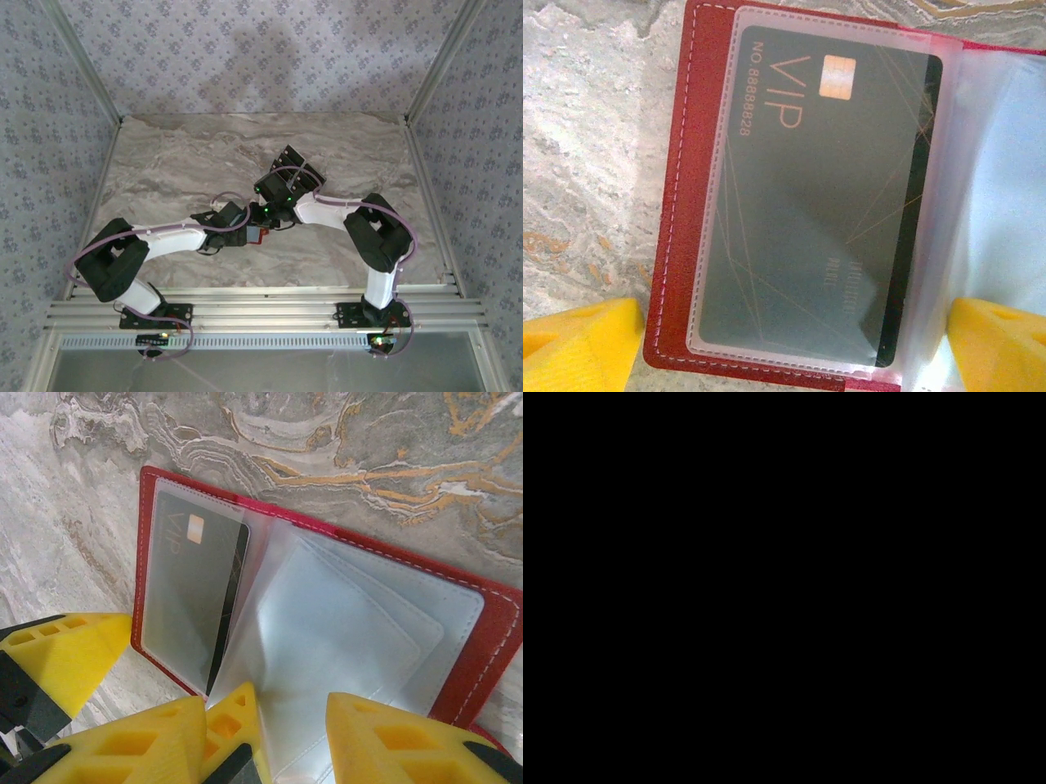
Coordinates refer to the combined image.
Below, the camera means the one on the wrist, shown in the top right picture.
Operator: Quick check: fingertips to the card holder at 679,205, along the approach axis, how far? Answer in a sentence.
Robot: Moving straight along its axis, the tool tip reaches the level of the card holder at 679,205 after 0.9 centimeters.
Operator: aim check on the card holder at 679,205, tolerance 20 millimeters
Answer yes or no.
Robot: no
